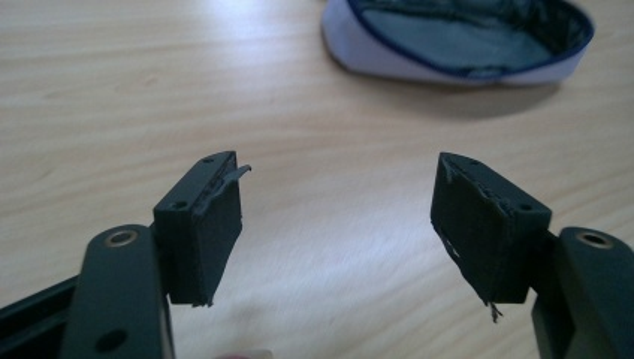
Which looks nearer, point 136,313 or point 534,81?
point 136,313

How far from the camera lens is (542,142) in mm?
244

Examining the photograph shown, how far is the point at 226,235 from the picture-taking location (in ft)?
0.31

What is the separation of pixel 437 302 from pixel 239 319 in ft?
0.32

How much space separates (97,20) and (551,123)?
369 millimetres

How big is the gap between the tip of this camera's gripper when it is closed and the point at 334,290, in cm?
7.2

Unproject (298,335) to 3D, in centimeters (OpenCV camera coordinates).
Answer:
(-0.9, 7.1, 14.6)

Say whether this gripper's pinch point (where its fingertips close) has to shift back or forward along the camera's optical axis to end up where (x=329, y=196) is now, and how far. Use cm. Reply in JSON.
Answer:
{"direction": "forward", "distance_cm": 7.9}

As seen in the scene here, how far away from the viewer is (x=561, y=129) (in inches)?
10.07

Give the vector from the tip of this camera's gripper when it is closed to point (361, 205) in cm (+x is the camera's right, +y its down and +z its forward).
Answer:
(1.6, 1.3, 7.8)

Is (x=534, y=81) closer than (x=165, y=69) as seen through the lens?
No

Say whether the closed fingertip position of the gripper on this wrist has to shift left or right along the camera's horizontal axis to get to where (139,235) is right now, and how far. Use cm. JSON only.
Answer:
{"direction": "left", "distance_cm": 5.1}

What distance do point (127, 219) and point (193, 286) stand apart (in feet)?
0.36

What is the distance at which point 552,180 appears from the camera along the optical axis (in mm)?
223

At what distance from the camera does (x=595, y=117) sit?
27.1 centimetres

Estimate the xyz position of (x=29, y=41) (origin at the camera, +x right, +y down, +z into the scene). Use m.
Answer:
(-0.204, -0.098, 0.229)

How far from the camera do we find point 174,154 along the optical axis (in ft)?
0.63

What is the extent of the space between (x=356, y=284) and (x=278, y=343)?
4.6cm

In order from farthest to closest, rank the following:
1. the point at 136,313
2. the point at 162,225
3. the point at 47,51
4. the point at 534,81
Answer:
the point at 534,81 → the point at 47,51 → the point at 162,225 → the point at 136,313

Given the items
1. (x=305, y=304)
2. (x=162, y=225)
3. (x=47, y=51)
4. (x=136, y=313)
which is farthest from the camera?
(x=47, y=51)

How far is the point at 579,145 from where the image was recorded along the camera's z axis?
0.813 ft

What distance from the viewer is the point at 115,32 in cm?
24.7

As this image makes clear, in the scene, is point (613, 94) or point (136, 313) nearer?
point (136, 313)

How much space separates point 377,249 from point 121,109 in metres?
0.18

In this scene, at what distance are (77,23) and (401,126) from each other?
0.847ft

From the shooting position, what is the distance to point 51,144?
0.605 feet

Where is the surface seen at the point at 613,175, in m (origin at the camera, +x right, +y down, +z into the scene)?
(0.215, -0.003, 0.234)
